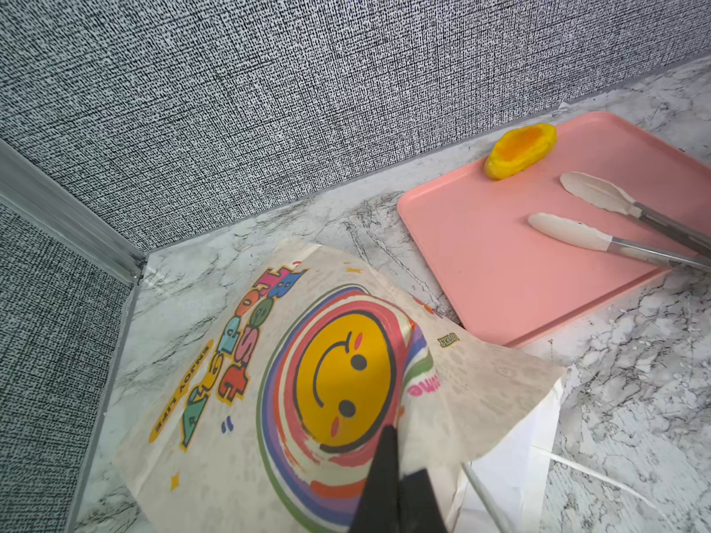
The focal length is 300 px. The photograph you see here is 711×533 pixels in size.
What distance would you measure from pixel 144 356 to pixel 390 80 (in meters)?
0.500

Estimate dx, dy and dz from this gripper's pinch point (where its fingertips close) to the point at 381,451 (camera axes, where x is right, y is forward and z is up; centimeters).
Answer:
(-0.4, -1.4, 0.7)

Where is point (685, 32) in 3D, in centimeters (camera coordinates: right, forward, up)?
(58.8, 46.6, 39.4)

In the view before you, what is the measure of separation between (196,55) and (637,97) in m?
0.691

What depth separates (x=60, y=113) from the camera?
0.423 meters

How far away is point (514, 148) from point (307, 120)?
31.6 cm

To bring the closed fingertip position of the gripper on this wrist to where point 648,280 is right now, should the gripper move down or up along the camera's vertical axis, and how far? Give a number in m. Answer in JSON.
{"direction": "up", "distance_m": 0.038}

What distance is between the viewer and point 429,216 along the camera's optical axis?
16.62 inches

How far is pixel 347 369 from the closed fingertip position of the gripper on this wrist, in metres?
0.040

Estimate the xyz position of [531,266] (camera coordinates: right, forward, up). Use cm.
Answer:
(21.3, 33.3, 0.0)

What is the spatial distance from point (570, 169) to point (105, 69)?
2.024 ft

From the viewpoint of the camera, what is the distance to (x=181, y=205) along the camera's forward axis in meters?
0.538

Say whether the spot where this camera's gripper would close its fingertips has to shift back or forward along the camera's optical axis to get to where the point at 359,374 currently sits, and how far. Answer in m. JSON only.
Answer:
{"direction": "forward", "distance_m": 0.031}

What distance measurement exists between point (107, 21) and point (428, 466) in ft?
1.682

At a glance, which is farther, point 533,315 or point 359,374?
point 533,315

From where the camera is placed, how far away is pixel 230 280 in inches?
18.04

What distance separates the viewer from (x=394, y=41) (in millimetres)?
427

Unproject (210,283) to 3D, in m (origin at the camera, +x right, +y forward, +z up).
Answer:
(-0.207, 0.466, -0.024)

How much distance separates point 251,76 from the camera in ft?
1.416

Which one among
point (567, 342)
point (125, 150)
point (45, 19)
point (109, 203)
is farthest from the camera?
point (109, 203)

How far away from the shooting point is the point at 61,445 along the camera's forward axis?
1.339 feet

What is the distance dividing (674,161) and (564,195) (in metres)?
0.165

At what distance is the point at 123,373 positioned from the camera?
415 millimetres

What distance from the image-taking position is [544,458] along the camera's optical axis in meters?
0.234

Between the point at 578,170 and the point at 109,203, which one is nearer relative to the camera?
the point at 578,170

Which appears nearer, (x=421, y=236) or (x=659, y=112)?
(x=421, y=236)

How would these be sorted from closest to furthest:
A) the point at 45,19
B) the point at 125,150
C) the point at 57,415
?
1. the point at 45,19
2. the point at 57,415
3. the point at 125,150
